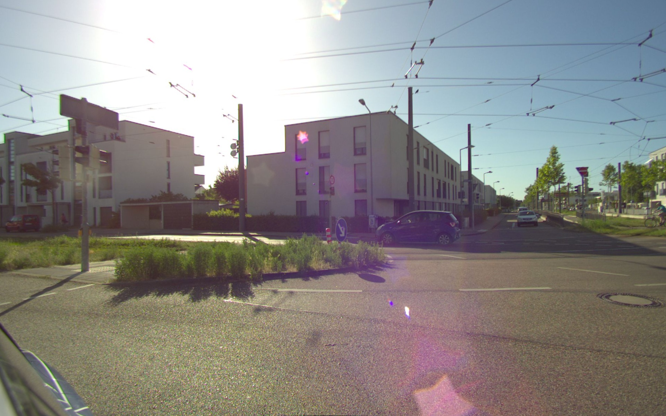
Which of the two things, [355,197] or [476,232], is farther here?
[355,197]

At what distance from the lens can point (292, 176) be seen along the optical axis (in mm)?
30326

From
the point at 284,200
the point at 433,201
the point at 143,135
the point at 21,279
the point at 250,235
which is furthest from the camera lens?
the point at 143,135

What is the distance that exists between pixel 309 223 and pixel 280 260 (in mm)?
16836

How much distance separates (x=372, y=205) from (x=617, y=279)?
2103cm

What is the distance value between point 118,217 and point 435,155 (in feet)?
120

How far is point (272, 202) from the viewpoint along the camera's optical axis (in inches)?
1226

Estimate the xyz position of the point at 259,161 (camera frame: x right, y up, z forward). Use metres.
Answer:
(-6.30, 4.10, 31.79)

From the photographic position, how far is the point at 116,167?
40.4 m

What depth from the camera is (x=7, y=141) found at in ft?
162

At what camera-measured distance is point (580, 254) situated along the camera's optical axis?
36.9ft

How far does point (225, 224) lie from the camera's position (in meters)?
28.5

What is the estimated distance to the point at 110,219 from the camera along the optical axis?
4007 centimetres

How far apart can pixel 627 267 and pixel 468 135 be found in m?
31.4

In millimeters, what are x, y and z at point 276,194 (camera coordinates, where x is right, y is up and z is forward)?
(-4630, 1097, 31001)

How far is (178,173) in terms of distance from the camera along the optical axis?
159 feet

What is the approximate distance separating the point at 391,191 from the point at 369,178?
3758 millimetres

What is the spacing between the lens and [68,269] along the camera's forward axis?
9.52 meters

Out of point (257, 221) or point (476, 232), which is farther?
point (257, 221)

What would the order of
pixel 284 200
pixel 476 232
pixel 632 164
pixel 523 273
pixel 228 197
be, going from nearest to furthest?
pixel 523 273 < pixel 476 232 < pixel 284 200 < pixel 228 197 < pixel 632 164

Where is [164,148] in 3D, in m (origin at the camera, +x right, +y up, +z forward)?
(-22.07, 7.71, 46.79)

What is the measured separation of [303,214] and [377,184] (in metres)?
7.10

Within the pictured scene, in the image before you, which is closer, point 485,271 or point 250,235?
point 485,271
